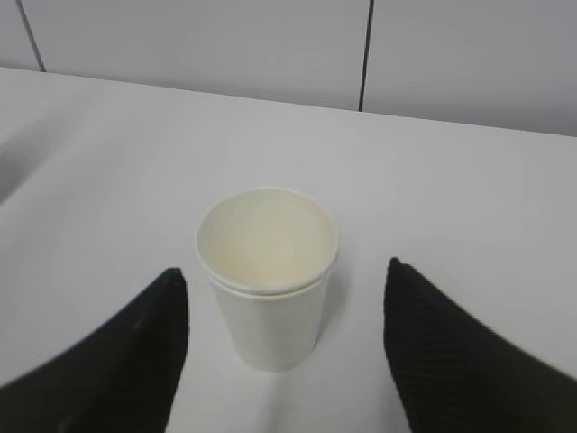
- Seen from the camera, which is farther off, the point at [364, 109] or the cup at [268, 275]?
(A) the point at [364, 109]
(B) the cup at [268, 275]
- A
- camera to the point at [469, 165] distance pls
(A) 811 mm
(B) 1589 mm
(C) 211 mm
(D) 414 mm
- D
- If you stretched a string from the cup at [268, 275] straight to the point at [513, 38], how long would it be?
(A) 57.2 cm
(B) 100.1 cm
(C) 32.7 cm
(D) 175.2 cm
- C
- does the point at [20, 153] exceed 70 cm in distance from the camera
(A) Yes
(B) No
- B
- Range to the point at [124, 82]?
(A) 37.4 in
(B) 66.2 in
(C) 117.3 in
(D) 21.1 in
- D
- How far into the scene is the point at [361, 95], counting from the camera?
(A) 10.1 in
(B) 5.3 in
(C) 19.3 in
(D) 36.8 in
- C
